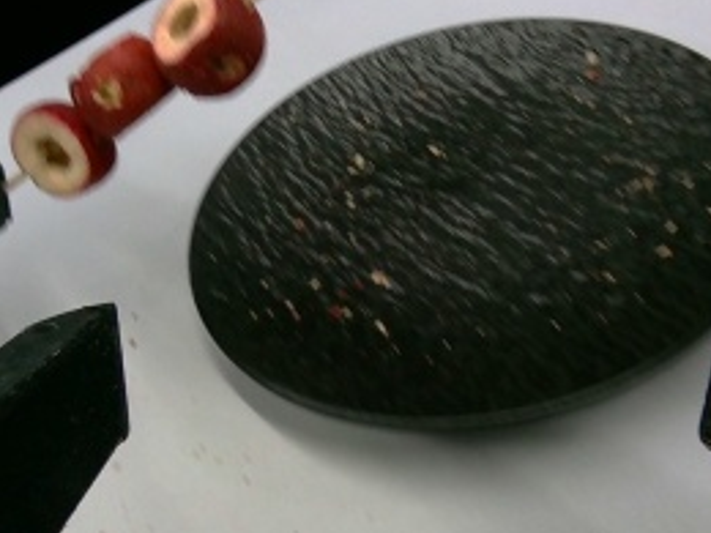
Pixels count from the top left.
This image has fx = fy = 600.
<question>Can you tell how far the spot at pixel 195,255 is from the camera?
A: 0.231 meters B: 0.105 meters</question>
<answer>A</answer>
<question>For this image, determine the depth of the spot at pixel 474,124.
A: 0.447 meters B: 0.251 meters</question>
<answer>B</answer>
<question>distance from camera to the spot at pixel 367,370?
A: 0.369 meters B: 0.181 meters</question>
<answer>B</answer>
